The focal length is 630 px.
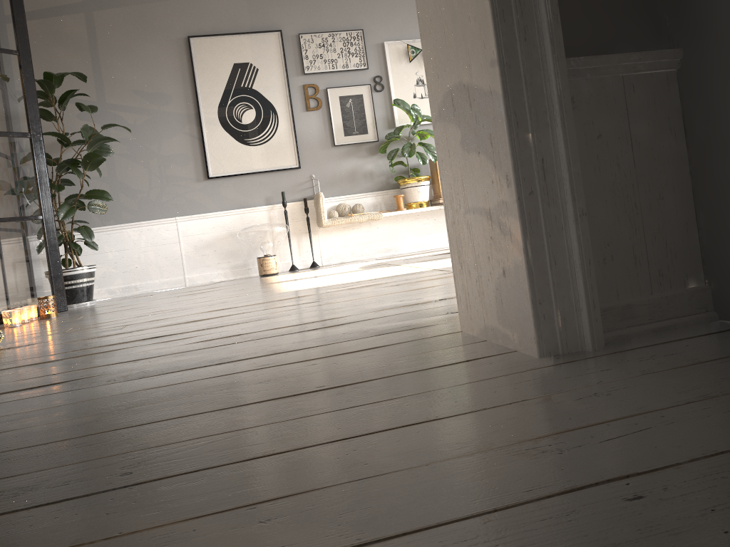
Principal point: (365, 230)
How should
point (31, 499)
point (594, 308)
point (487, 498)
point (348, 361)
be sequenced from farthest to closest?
point (348, 361), point (594, 308), point (31, 499), point (487, 498)

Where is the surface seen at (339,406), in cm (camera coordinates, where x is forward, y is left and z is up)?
(112, 4, -31)

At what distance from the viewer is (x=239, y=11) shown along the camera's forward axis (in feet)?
18.1

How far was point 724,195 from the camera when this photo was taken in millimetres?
1303

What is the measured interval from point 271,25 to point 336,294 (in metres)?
3.40

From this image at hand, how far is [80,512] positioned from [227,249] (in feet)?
15.5

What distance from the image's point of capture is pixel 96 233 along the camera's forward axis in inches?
206

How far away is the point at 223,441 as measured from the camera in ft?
3.31

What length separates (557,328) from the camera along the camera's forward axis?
4.13 ft

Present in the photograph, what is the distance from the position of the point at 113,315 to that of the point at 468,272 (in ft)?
8.73

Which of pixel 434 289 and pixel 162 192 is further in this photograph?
pixel 162 192

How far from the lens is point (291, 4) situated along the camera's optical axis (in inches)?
222

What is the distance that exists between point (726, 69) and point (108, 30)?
5.13 meters

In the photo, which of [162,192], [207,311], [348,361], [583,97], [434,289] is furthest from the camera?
[162,192]

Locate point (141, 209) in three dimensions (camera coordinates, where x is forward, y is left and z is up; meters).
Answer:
(5.31, 1.88, 0.18)

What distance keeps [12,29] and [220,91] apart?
1.68m

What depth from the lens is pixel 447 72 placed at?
1507 millimetres

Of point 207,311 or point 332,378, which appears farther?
point 207,311

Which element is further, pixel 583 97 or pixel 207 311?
pixel 207 311

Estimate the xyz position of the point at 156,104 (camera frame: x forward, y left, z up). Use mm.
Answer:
(5352, 1769, 1071)

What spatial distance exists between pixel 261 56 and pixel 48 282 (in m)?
2.59

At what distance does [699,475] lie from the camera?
0.67 m

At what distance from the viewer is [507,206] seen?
1.30 metres
